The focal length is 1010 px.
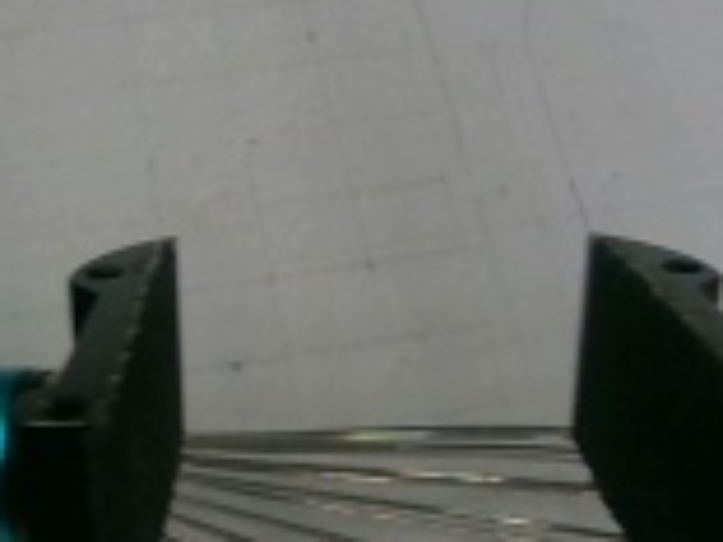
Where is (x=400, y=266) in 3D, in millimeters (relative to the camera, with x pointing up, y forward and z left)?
(1, 240, -9)

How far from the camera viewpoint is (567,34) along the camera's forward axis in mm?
275

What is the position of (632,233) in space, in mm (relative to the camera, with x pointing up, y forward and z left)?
(9, 252, -65)

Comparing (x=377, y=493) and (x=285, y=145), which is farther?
(x=285, y=145)

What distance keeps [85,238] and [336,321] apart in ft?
0.20

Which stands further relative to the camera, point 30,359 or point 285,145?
point 285,145

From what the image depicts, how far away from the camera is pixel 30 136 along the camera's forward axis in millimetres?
242

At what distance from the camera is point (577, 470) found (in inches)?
8.87

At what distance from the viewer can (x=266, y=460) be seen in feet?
0.71

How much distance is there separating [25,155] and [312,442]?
0.10 m

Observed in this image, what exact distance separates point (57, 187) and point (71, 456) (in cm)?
17.8

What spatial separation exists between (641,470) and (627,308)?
17mm

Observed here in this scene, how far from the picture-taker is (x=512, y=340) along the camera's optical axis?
23.6 centimetres

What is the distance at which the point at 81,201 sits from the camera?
236 mm

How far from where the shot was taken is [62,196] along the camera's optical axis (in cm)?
23.6

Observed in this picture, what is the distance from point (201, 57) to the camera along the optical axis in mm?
258

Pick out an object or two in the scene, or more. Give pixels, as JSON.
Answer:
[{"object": "wires", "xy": [386, 530]}]
